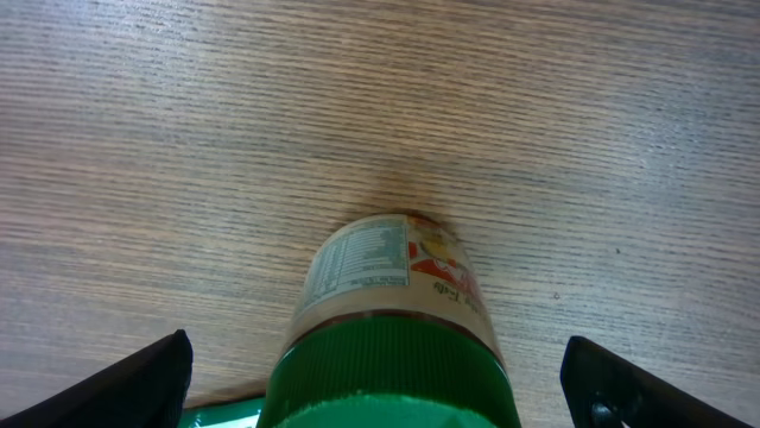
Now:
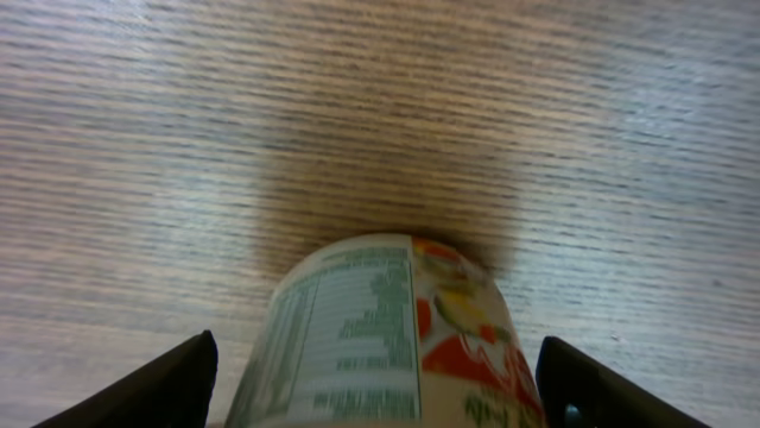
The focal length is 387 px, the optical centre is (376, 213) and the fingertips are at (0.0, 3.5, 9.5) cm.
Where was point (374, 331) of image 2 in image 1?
[383, 255]
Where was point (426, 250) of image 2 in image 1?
[416, 221]
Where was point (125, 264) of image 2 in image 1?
[211, 241]
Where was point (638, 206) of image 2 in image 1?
[554, 195]
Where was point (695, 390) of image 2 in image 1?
[624, 343]
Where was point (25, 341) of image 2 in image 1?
[127, 304]
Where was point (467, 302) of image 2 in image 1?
[440, 247]
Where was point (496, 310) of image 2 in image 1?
[460, 257]
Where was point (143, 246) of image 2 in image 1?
[224, 227]
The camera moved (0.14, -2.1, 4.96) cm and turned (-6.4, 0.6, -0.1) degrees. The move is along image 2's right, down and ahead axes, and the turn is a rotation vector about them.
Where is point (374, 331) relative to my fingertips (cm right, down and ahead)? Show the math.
Same point in image 1: (383, 255)
Lens distortion: small
Without the rotation = (383, 255) rotated by (6.4, -0.6, 0.1) degrees = (379, 212)
Parallax in y = 212 - 331 = -119 px
Pixels from centre = 212 - 213 = -1 px
Depth = (focal length · move down - pixels from centre · move ahead) / parallax = (387 · (-2.1) - (-1) · 4.96) / (-119) = (-812.7 - (-4.96)) / (-119) = -807.74 / (-119) = 6.8 cm
Right of the camera = (x - centre x) · depth / focal length = (374 - 376) · 6.8 / 387 = 0.0 cm
Down from the camera = (y - centre y) · depth / focal length = (331 - 213) · 6.8 / 387 = 2.1 cm
From the fingertips = (right, down, depth) - fingertips = (0.0, 2.1, 6.8) - (0.0, 3.5, 9.5) = (0.0, -1.4, -2.7) cm
Between the fingers? no
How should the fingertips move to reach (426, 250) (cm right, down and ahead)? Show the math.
Same point in image 1: (416, 221)
Lens distortion: small
Without the rotation = (416, 221) rotated by (6.4, -0.6, 0.1) degrees = (412, 178)
Parallax in y = 178 - 250 = -72 px
Pixels from centre = 178 - 213 = -35 px
Depth = (focal length · move down - pixels from centre · move ahead) / parallax = (387 · (-2.1) - (-35) · 4.96) / (-72) = (-812.7 - (-173.6)) / (-72) = -639.1 / (-72) = 8.9 cm
Right of the camera = (x - centre x) · depth / focal length = (426 - 376) · 8.9 / 387 = 1.1 cm
Down from the camera = (y - centre y) · depth / focal length = (250 - 213) · 8.9 / 387 = 0.9 cm
From the fingertips = (right, down, depth) - fingertips = (1.1, 0.9, 8.9) - (0.0, 3.5, 9.5) = (1.1, -2.6, -0.6) cm
Between the fingers? no
